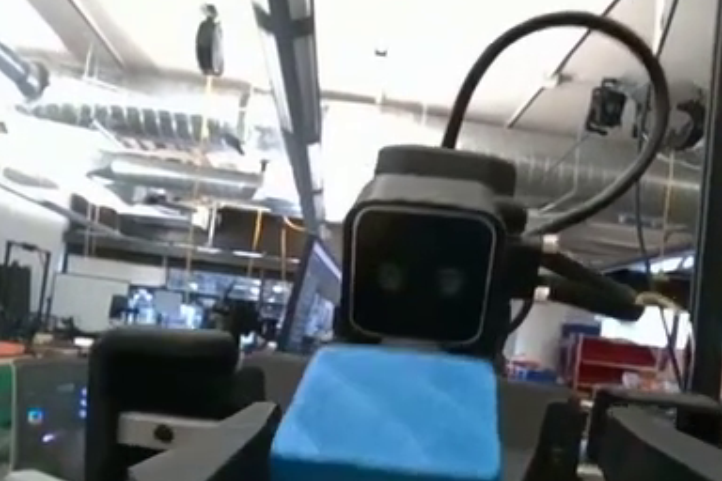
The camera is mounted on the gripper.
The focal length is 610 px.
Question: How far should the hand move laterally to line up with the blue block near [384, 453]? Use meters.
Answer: It comes to 0.011 meters to the left.

